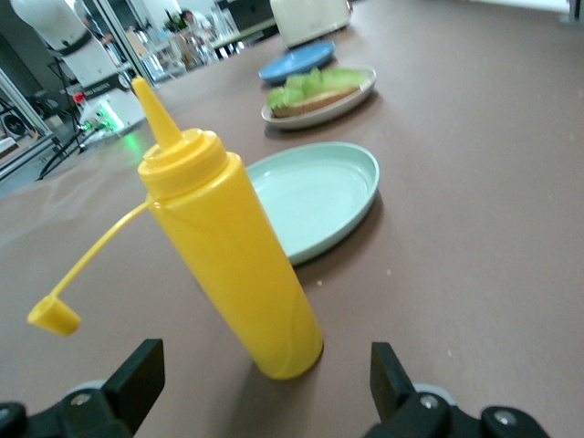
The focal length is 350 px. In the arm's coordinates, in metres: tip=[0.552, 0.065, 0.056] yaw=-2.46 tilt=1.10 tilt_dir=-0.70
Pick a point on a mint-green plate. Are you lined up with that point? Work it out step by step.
Mint-green plate: at (315, 189)
Spot straight below the gripper: (313, 407)
Gap right in the image ≈ 0.017 m
Gap up in the image ≈ 0.226 m
Image right, in the arm's axes = (cos(yaw), sin(yaw)) = (cos(-2.46), sin(-2.46)) = (-0.777, -0.630)
Image up, in the arm's axes = (-sin(yaw), cos(yaw)) = (0.630, -0.777)
Move = gap right × image right + gap up × image up = 0.017 × (-0.777, -0.630) + 0.226 × (0.630, -0.777) = (0.129, -0.186) m
Goal = tip + move = (0.552, 0.065) + (0.129, -0.186) = (0.681, -0.121) m
Length of the move = √(0.129² + (-0.186)²) = 0.226 m
Lined up (within 0.02 m)? 0.226 ≥ 0.02, so no
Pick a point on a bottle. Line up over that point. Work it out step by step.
Bottle: at (207, 209)
Spot straight below the gripper: (313, 407)
Gap right in the image ≈ 0.000 m
Gap up in the image ≈ 0.023 m
Image right, in the arm's axes = (cos(yaw), sin(yaw)) = (cos(-2.46), sin(-2.46)) = (-0.777, -0.630)
Image up, in the arm's axes = (-sin(yaw), cos(yaw)) = (0.630, -0.777)
Move = gap right × image right + gap up × image up = 0.000 × (-0.777, -0.630) + 0.023 × (0.630, -0.777) = (0.014, -0.018) m
Goal = tip + move = (0.552, 0.065) + (0.014, -0.018) = (0.566, 0.047) m
Length of the move = √(0.014² + (-0.018)²) = 0.023 m
Lined up before moving (within 0.02 m)? 0.023 ≥ 0.02, so no
